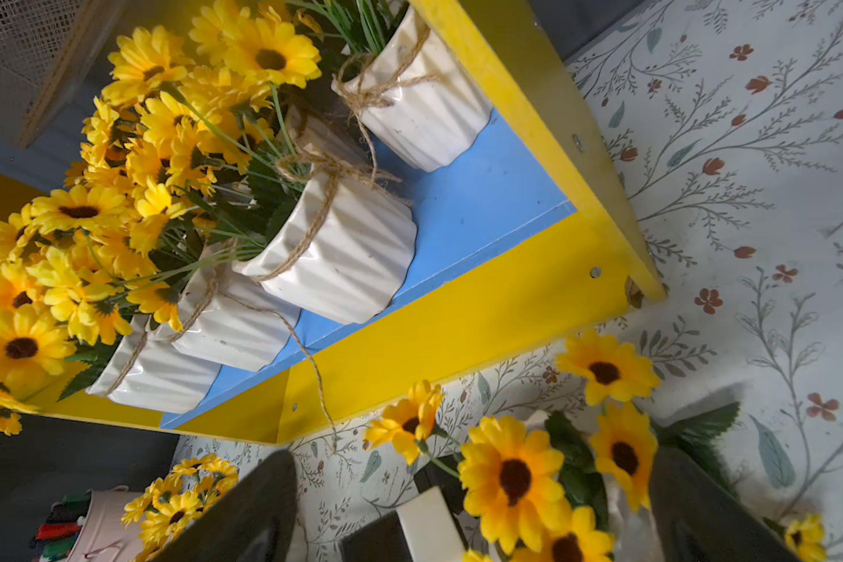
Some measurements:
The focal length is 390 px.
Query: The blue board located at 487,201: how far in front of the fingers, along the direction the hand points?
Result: Around 16.9 cm.
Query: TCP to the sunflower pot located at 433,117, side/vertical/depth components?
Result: Left 3.2 cm, up 4.9 cm and forward 19.9 cm.
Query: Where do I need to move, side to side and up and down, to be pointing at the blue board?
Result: Right 0.3 cm and up 0.6 cm.
